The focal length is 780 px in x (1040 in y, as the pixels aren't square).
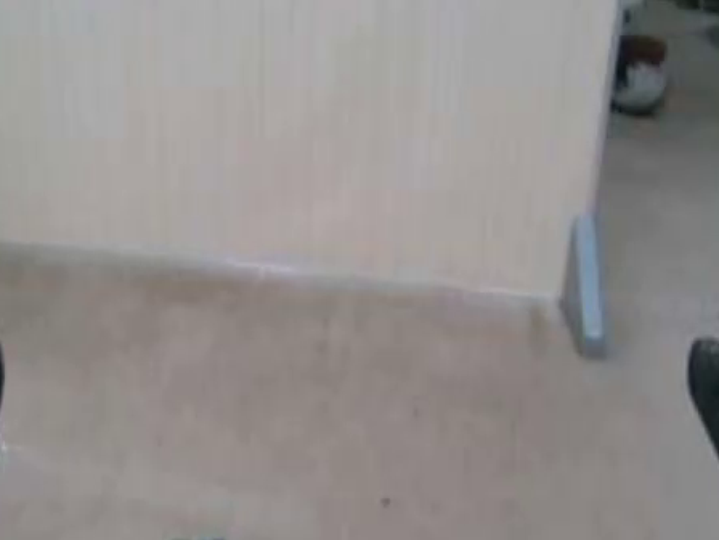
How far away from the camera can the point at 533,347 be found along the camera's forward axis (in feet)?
3.858

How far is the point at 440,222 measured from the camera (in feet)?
4.140

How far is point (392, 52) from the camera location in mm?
1178

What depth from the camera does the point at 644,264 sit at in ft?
4.746

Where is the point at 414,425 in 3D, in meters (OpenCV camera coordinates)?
(0.067, 0.149, 1.004)

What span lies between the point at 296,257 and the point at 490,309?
1.047 ft

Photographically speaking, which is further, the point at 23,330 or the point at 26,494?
the point at 23,330

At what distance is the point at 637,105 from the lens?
2.229m

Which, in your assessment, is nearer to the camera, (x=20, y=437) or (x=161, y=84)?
(x=20, y=437)

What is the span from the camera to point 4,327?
110.5 cm

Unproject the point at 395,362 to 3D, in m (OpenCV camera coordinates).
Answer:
(0.047, 0.100, 1.119)

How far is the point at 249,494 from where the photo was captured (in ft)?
2.851

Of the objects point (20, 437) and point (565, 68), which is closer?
point (20, 437)

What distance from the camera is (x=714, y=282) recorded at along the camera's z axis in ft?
4.606

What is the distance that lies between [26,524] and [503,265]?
2.572 ft

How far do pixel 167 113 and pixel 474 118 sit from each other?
0.474 m

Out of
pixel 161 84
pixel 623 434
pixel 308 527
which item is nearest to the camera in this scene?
pixel 308 527

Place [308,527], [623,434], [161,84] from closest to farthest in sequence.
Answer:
1. [308,527]
2. [623,434]
3. [161,84]

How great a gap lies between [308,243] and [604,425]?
508mm

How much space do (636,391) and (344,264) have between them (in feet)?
1.529

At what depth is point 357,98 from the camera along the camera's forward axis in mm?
1206

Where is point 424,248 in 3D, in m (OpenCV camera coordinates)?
(0.099, -0.024, 1.279)

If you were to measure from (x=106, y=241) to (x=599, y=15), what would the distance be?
2.682 feet
